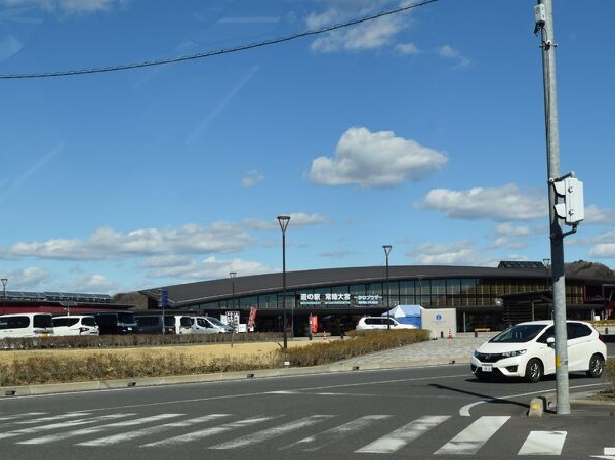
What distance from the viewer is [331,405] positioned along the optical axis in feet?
47.8

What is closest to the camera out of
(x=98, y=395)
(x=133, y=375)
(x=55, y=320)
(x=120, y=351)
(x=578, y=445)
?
(x=578, y=445)

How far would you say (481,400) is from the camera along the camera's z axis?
1512 centimetres

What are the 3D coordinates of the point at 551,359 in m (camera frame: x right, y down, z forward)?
(6.33, 3.35, 19.52)

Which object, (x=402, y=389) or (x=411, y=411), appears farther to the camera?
(x=402, y=389)

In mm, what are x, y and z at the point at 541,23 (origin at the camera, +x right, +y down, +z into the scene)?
(3838, -3393, 12299)

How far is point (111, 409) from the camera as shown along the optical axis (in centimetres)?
1455

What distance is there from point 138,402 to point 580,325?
11.9 meters

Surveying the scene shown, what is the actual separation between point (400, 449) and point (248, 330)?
1997 inches

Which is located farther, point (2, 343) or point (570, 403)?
point (2, 343)

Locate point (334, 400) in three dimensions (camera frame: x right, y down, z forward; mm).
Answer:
(562, 3524, 15579)

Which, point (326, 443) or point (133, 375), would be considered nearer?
point (326, 443)

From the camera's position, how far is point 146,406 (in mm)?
15012

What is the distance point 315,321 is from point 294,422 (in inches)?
2216

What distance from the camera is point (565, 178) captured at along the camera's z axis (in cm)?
1164

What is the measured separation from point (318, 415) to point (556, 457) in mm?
5097

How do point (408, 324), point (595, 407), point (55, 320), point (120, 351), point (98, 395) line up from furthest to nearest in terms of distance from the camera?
point (408, 324)
point (55, 320)
point (120, 351)
point (98, 395)
point (595, 407)

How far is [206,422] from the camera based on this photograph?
12158mm

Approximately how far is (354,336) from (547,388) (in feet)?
82.4

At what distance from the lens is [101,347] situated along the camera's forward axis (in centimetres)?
4299

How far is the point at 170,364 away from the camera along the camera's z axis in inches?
958

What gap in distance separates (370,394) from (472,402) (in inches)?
106

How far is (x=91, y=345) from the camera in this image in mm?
43707
